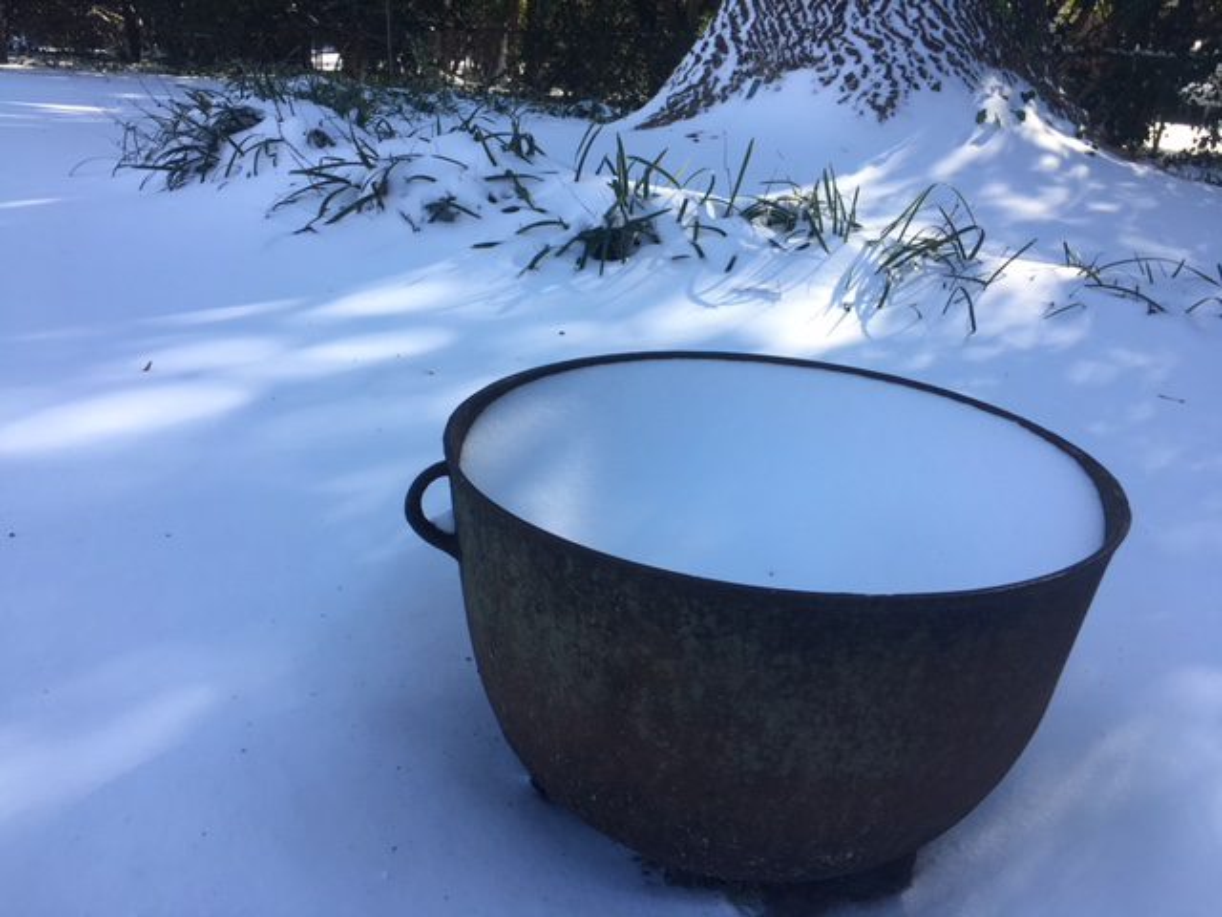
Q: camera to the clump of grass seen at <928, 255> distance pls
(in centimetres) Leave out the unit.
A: 255.8
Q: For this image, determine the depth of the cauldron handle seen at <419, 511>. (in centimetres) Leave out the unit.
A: 128.4
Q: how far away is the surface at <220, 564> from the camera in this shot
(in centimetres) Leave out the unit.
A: 161.7
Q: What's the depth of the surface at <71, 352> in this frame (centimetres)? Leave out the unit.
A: 206.5
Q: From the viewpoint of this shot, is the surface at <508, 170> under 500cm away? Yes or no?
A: yes
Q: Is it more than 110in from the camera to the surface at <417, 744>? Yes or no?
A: no
